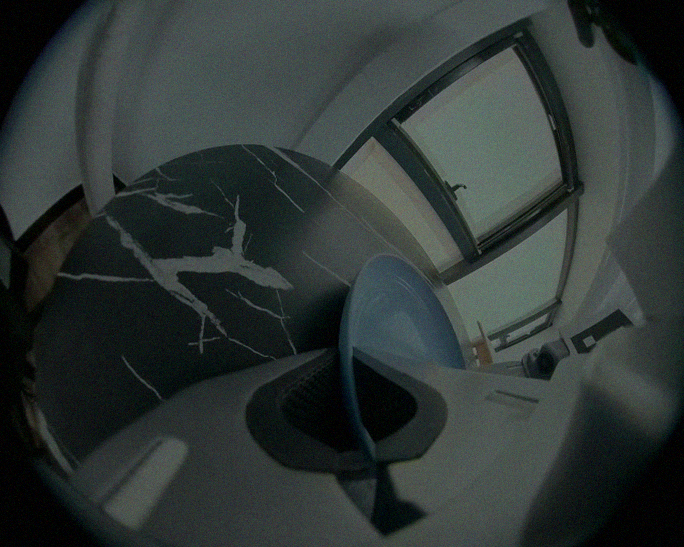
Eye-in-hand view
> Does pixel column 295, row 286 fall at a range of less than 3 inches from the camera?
No.
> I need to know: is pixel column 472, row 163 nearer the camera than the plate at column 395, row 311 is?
No.
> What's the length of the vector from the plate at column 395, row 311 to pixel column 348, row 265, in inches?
3.0
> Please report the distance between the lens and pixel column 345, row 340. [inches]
4.0
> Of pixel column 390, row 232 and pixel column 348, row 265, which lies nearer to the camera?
pixel column 348, row 265
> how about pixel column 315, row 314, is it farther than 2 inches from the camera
Yes.
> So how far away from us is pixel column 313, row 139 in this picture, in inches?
12.1
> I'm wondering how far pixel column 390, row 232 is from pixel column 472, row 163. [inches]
26.4
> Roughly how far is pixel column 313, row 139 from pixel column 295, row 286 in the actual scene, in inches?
14.5
